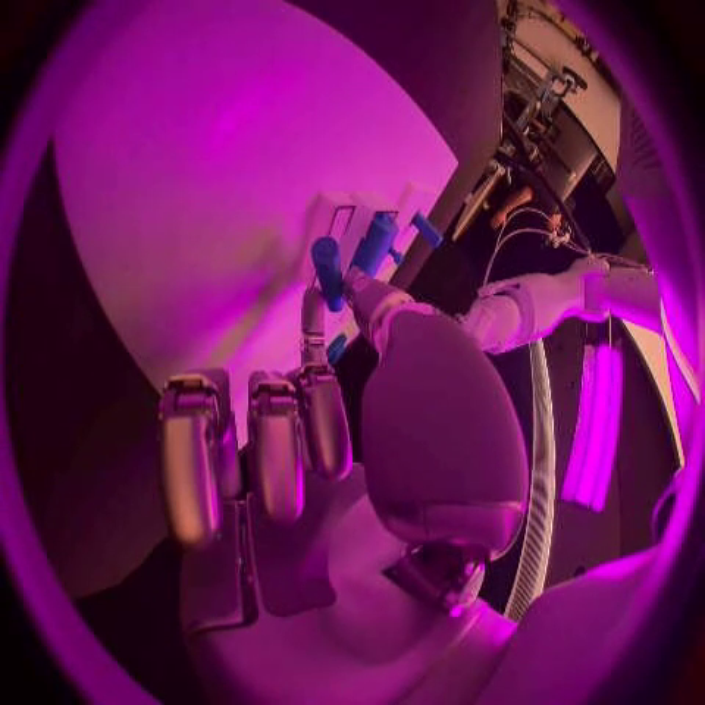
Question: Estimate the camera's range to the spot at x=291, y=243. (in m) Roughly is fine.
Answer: about 0.11m

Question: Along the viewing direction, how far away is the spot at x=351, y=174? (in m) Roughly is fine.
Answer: about 0.11m

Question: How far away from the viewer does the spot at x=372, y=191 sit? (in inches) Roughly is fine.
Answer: about 5in

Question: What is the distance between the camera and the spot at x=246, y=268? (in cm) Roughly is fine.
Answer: about 10cm

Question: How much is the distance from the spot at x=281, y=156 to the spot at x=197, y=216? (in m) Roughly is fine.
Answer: about 0.04m

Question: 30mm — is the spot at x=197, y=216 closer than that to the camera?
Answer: no

